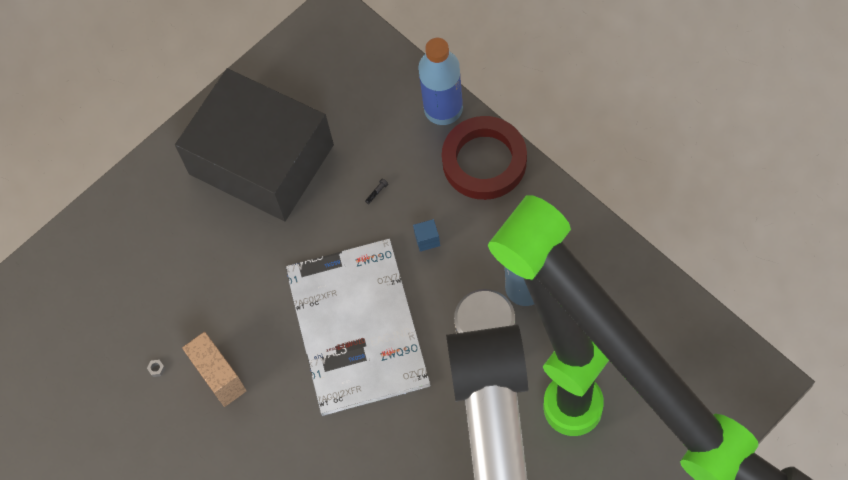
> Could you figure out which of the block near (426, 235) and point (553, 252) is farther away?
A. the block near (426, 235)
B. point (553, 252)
A
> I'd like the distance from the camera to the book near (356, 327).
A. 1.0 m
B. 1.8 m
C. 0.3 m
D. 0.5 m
B
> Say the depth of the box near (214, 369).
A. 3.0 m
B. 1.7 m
B
